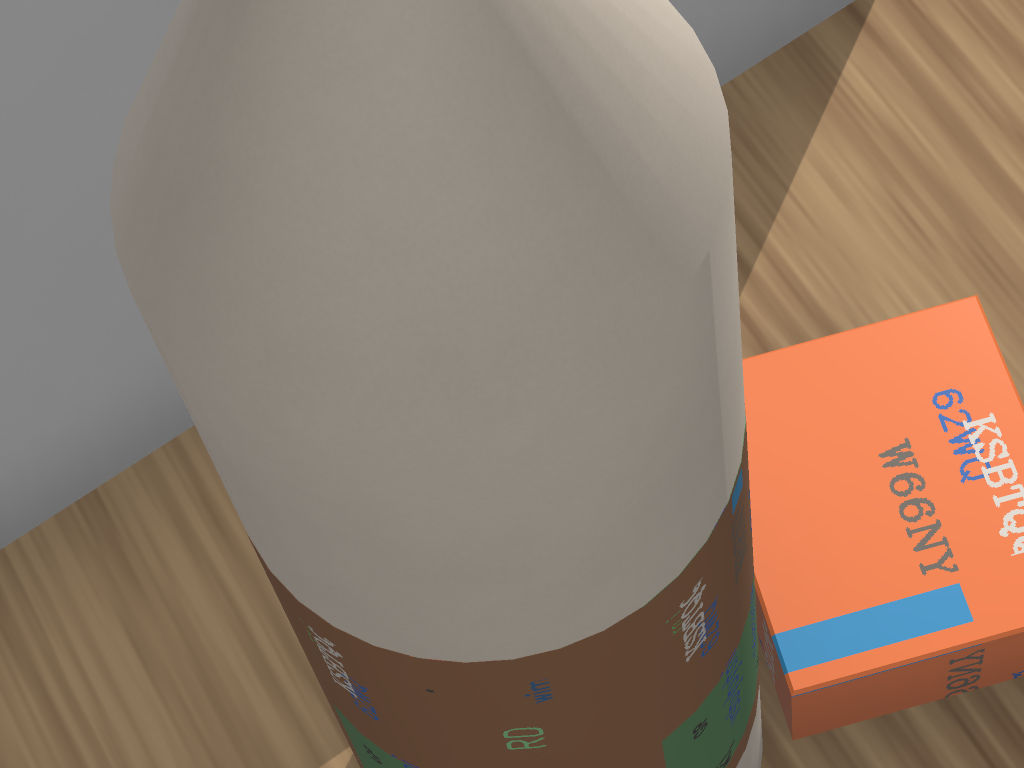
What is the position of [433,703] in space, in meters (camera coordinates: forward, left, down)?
(0.395, 0.013, 0.054)

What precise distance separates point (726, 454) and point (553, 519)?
0.045 meters

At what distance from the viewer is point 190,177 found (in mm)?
303

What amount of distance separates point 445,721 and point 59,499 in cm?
19.9

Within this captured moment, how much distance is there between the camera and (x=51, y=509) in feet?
1.880

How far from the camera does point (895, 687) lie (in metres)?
0.513

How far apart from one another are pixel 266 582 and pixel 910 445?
15.5 centimetres

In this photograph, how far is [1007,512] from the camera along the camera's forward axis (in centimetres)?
51.7

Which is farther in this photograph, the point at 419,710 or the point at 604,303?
the point at 419,710

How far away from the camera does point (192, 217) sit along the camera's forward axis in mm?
305

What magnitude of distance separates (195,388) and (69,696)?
24.5cm

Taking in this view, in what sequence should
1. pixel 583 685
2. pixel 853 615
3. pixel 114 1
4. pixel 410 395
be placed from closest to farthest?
pixel 410 395
pixel 583 685
pixel 114 1
pixel 853 615

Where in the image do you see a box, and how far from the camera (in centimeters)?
(886,516), 51.9 centimeters

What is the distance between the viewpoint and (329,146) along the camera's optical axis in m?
0.287

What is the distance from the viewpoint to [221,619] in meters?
0.557

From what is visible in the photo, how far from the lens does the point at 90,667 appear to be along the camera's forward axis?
0.554 meters

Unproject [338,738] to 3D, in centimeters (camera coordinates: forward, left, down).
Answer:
(53.9, 4.0, 8.1)

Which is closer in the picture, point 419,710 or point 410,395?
point 410,395
